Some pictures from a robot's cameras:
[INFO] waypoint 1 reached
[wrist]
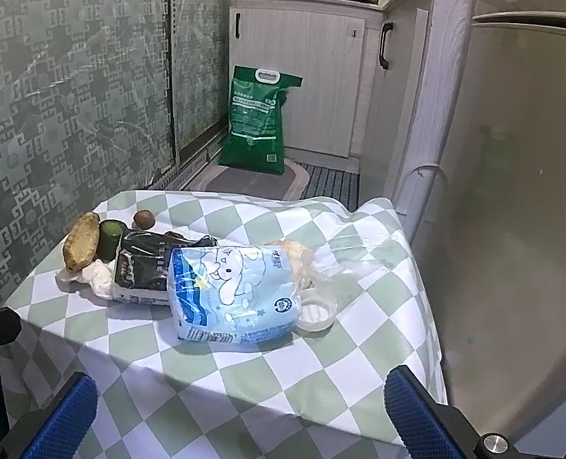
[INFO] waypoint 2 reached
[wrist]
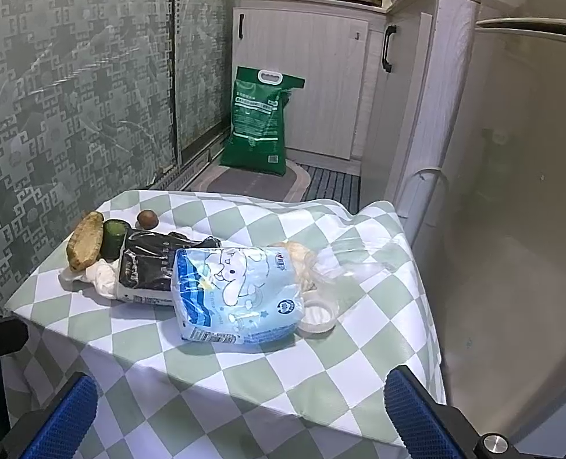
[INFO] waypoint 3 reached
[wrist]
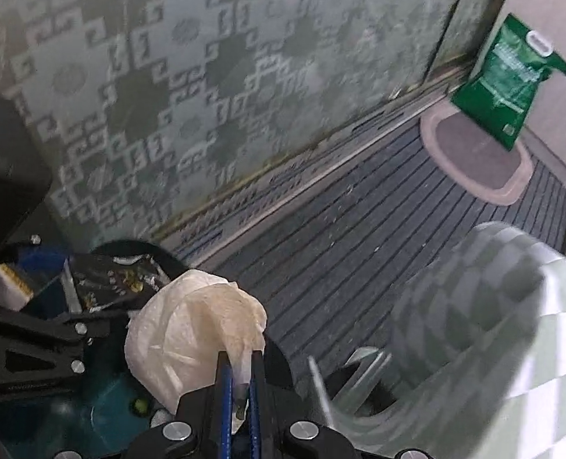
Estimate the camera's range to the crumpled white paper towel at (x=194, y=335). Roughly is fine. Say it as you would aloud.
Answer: Twelve centimetres
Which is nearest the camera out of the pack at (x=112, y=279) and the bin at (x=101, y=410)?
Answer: The pack
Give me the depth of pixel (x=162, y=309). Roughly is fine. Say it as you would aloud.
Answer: Thirteen centimetres
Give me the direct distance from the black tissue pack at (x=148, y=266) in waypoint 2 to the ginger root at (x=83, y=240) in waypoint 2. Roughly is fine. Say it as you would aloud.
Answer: Six centimetres
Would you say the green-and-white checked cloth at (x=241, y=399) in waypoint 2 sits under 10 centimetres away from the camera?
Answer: Nope
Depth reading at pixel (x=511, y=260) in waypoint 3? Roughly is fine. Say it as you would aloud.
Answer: Nineteen centimetres
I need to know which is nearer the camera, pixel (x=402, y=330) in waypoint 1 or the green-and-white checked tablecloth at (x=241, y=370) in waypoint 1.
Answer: The green-and-white checked tablecloth at (x=241, y=370) in waypoint 1
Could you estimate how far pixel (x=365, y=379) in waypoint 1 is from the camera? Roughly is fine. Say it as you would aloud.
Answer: Nineteen centimetres
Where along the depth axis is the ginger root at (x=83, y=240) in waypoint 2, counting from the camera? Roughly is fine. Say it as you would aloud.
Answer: Twenty-three centimetres
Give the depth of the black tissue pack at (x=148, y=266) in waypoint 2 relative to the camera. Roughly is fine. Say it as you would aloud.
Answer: Twenty-two centimetres
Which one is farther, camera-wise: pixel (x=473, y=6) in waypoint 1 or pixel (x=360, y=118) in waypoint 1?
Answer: Pixel (x=360, y=118) in waypoint 1
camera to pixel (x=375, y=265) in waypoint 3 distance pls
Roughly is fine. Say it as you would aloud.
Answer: Sixty-eight centimetres
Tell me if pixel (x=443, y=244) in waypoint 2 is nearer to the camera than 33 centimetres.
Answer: Nope
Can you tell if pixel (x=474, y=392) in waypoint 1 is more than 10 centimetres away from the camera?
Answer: Yep
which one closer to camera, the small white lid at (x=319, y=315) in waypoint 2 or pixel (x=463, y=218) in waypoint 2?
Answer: The small white lid at (x=319, y=315) in waypoint 2
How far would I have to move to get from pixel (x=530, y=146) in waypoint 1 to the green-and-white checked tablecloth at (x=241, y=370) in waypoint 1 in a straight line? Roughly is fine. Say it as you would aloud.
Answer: Twenty-seven centimetres
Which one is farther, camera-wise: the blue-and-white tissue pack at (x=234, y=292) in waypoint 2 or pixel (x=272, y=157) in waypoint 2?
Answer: Pixel (x=272, y=157) in waypoint 2
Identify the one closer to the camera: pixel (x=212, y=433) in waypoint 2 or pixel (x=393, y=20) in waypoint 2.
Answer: Pixel (x=212, y=433) in waypoint 2
